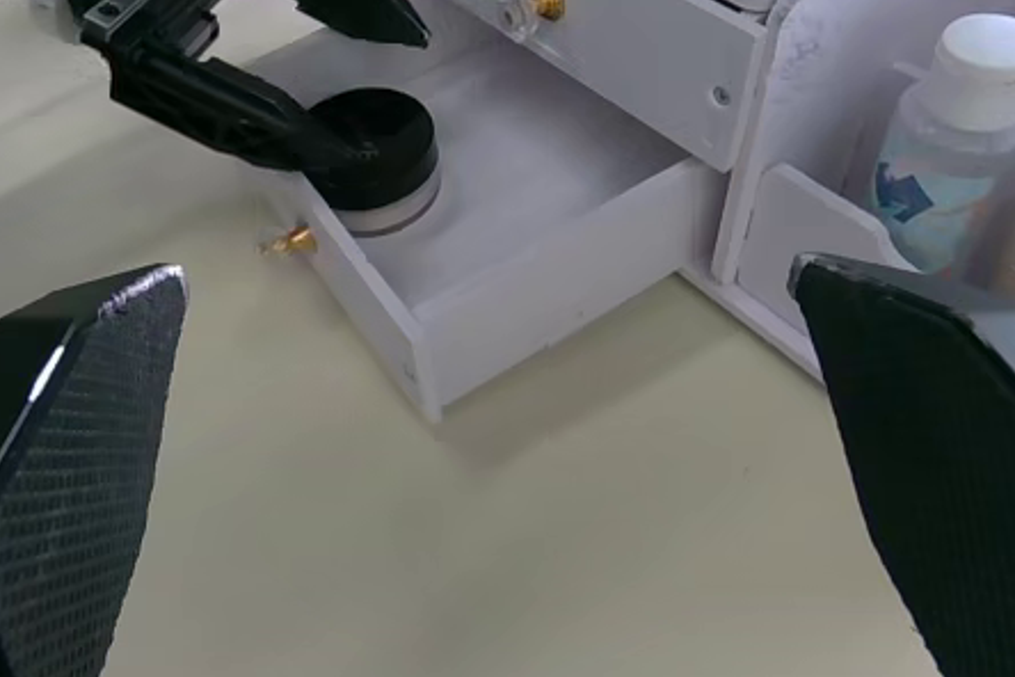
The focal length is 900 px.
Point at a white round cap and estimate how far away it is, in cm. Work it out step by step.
Pixel: (988, 65)
Endpoints: (955, 127), (1010, 16)
Apparent size = √((1010 − 955)² + (127 − 16)²) = 124 px
Real size ≈ 3.0 cm
Distance = focal length × real size ÷ apparent size = 900 × 3.0 ÷ 124 = 21.8 cm
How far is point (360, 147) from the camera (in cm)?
31.5
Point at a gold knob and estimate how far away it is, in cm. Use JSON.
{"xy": [293, 243], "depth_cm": 30.3}
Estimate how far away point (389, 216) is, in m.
0.33
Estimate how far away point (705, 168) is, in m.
0.27
